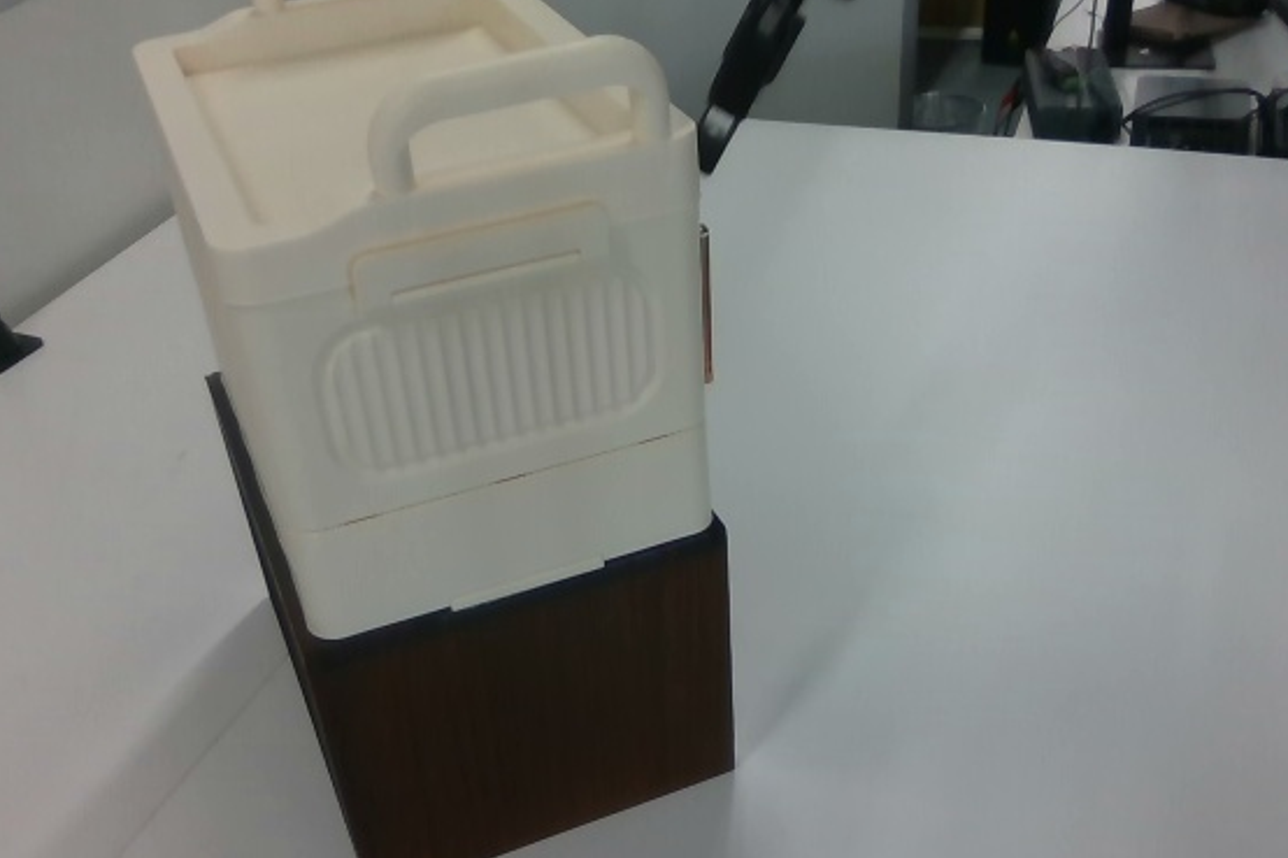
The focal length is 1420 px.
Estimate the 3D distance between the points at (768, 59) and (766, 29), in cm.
1.8
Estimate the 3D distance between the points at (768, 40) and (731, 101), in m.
0.055
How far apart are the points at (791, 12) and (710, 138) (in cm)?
9.0
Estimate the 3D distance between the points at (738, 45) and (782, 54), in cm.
4.3
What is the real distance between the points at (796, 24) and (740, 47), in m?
0.047
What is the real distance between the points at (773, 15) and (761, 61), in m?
0.026
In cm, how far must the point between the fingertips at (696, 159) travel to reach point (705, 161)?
1.0
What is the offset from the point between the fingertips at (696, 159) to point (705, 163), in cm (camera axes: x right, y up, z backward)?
0.6, -0.5, 0.7
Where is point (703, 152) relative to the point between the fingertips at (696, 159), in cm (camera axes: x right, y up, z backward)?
0.4, 0.1, 1.4
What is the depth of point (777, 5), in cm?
81.5
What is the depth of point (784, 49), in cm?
84.7
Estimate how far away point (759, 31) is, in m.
0.805
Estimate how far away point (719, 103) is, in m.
0.862
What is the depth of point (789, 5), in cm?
81.7
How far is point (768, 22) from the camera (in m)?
0.805
